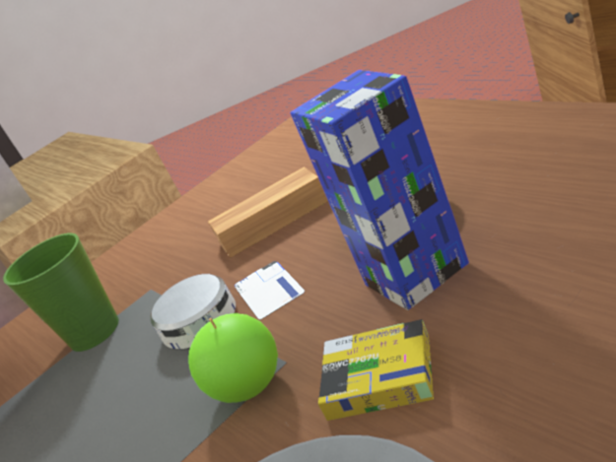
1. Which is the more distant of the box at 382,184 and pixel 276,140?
Pixel 276,140.
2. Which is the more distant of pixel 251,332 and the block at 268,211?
The block at 268,211.
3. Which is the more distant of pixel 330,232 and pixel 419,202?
Pixel 330,232.
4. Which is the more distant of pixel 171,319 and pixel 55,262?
Pixel 55,262.
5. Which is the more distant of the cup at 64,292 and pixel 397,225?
The cup at 64,292.
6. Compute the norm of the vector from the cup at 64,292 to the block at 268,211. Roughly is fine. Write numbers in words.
Two hundred forty-five millimetres.
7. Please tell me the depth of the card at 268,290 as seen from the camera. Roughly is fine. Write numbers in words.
Seven hundred twenty-three millimetres.
